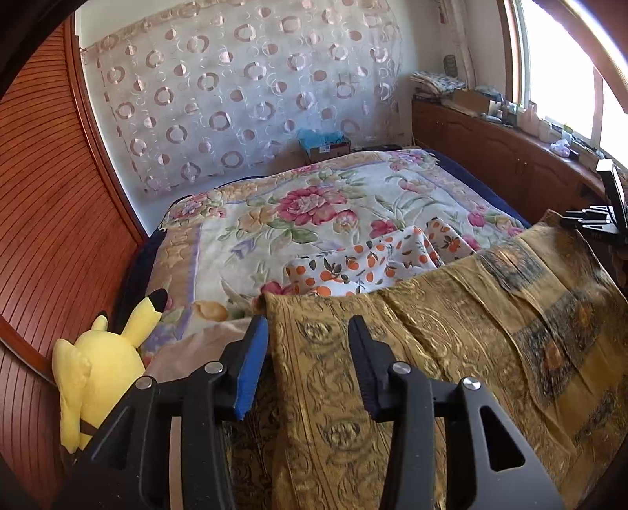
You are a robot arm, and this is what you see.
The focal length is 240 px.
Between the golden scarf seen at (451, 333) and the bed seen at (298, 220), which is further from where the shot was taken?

the bed

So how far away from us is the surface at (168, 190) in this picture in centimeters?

155.2 cm

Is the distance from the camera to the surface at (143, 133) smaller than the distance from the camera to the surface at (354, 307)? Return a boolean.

false

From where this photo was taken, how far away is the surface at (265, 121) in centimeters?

146.7 cm

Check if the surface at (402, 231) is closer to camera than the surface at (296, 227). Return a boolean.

true

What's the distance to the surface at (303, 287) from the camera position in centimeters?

46.7 cm

